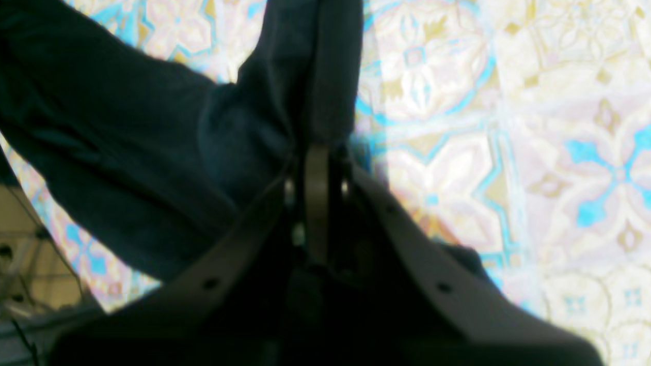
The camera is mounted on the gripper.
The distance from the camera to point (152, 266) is 7.2 inches.
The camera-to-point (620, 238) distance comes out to 5.3 inches.
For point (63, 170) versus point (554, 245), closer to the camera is point (554, 245).
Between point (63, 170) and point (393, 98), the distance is 9.6 inches.
